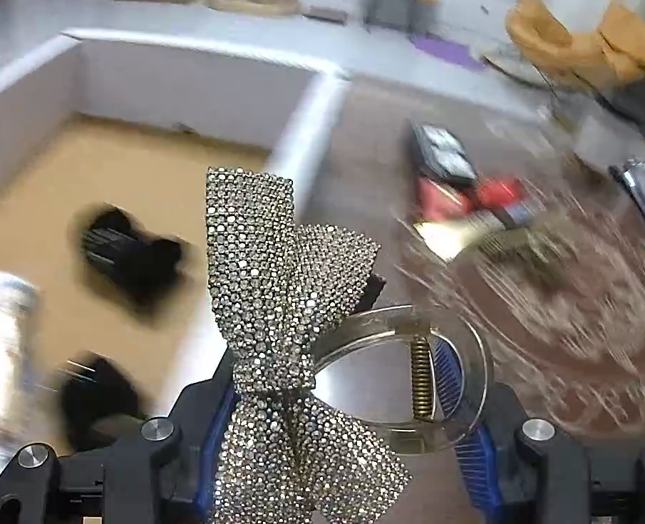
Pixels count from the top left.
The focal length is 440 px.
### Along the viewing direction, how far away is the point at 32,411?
201 mm

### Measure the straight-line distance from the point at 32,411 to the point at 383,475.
217 mm

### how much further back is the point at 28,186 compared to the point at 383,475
256 mm

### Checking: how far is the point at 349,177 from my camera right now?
416 mm

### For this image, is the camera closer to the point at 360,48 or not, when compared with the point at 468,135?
No

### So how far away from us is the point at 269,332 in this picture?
93 mm

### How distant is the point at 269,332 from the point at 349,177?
340 mm

